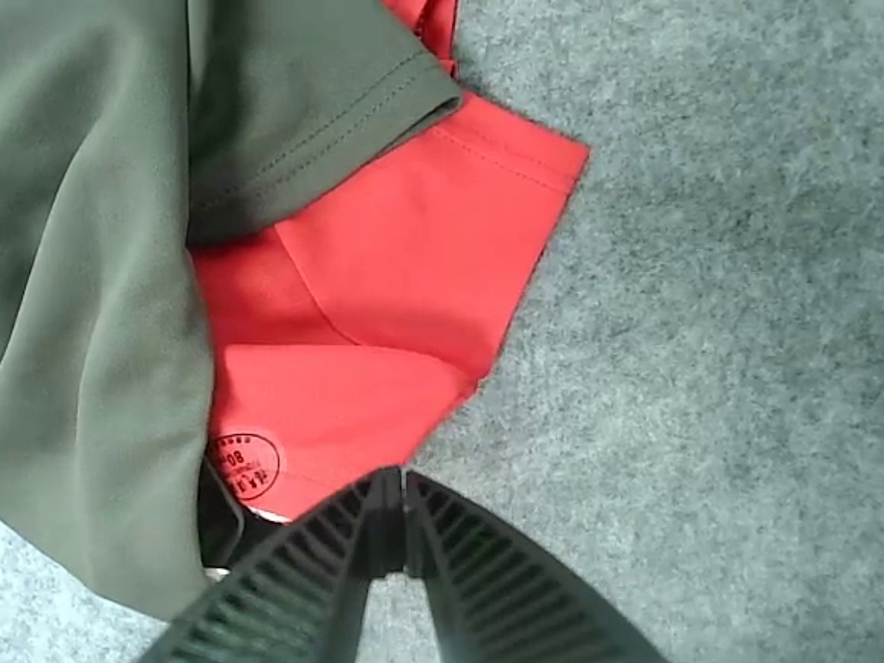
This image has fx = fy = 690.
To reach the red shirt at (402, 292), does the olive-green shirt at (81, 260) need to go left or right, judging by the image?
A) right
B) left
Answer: A
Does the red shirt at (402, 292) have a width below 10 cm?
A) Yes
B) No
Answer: A
